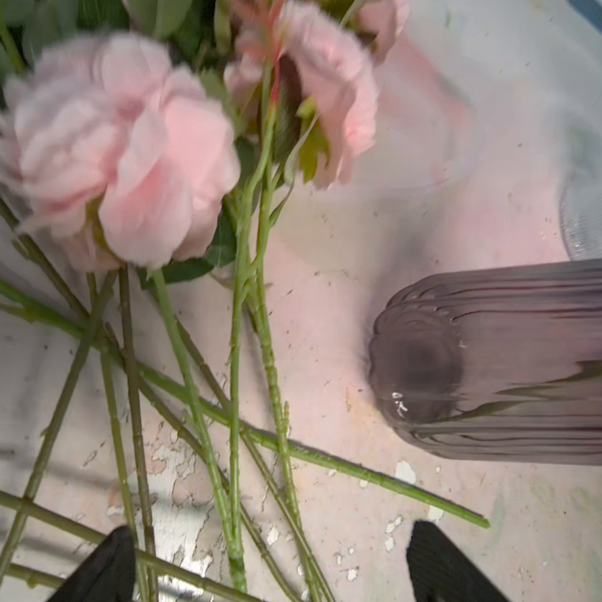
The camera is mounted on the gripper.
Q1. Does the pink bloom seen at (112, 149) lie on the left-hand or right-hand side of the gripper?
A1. left

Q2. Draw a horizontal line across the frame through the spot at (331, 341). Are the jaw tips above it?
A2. no

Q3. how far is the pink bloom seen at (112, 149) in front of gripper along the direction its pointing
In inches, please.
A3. 2 inches

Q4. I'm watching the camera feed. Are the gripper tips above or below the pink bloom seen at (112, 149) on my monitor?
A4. below

